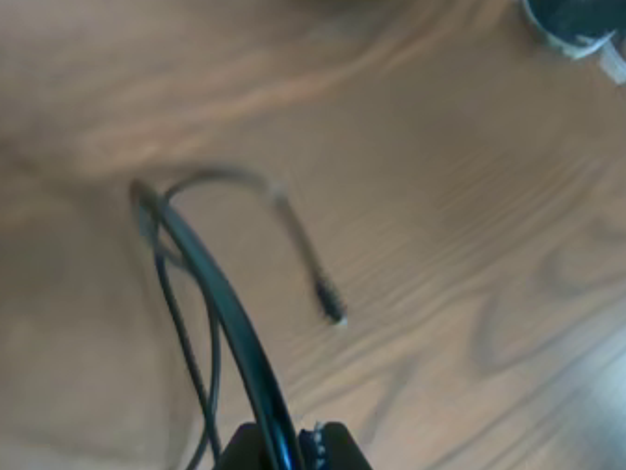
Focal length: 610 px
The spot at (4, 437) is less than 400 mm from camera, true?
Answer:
yes
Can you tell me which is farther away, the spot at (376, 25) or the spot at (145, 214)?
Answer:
The spot at (376, 25) is deeper.
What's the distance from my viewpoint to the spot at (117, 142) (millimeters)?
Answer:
It's about 346 mm away.
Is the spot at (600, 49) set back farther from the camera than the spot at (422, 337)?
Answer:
yes
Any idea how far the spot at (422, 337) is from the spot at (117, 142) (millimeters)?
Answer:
222 mm or so.
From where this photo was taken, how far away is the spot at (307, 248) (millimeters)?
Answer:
The depth is 375 mm.
